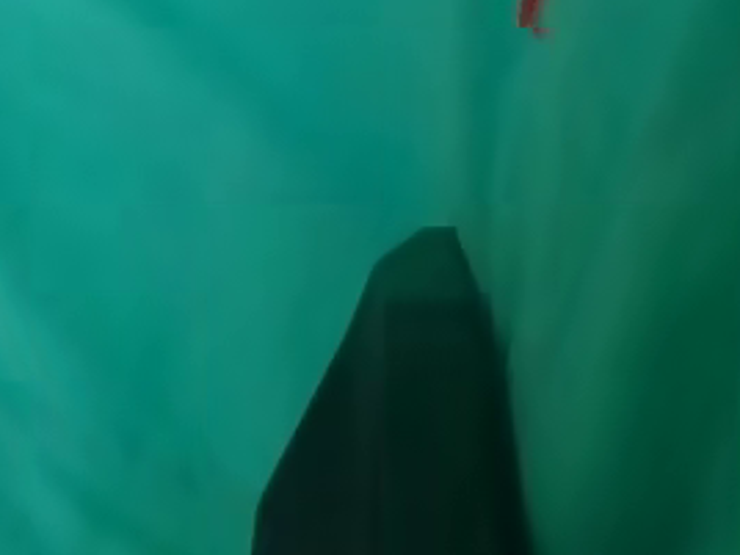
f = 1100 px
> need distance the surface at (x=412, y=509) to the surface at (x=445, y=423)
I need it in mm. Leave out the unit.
6
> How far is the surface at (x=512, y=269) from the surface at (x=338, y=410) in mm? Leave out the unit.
18
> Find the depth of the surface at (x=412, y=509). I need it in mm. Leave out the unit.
66
